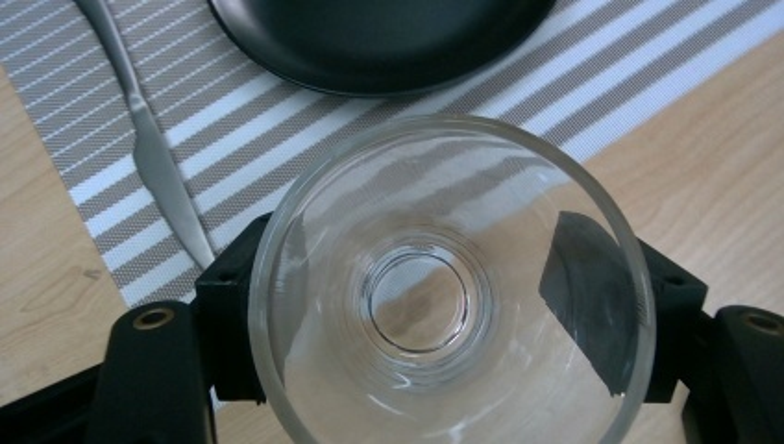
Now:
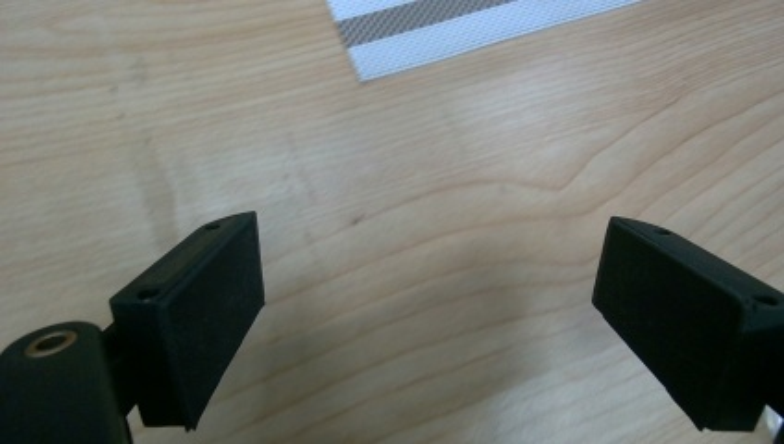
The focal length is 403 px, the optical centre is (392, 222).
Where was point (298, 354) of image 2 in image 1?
out of view
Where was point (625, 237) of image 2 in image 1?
on the gripper
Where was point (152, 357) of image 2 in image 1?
on the gripper
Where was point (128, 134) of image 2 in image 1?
out of view
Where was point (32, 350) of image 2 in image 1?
on the gripper
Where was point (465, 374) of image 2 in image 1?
out of view
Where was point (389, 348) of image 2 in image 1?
out of view
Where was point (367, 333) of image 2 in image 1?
out of view
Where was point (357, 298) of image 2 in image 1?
out of view
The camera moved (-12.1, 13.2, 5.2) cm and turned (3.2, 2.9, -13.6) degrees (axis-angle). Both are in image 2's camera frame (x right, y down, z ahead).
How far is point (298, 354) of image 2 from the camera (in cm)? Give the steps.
Same point in image 1: out of view, so can't triangulate
Estimated depth ≈ 11.2 cm
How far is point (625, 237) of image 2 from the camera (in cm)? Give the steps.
Same point in image 1: it moves with the camera, so can't triangulate
Estimated depth ≈ 8.5 cm
